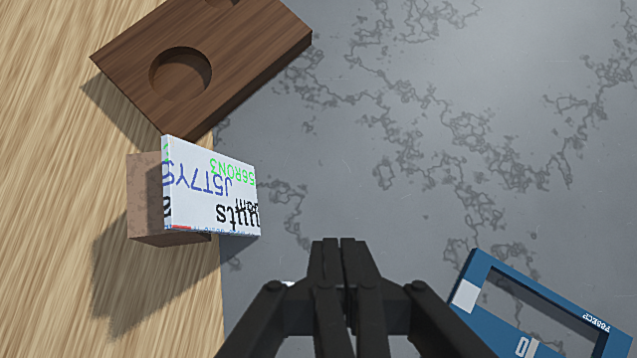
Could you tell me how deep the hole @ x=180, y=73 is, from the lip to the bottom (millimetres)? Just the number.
10

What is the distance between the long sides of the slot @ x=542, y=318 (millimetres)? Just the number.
26

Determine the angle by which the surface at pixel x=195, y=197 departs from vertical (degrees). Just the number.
27

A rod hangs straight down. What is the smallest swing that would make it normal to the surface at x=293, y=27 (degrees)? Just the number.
0

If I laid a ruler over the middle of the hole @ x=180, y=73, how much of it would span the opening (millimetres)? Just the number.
41

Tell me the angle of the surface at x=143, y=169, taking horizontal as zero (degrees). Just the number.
0

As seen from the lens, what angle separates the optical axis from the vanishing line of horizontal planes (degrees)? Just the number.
75

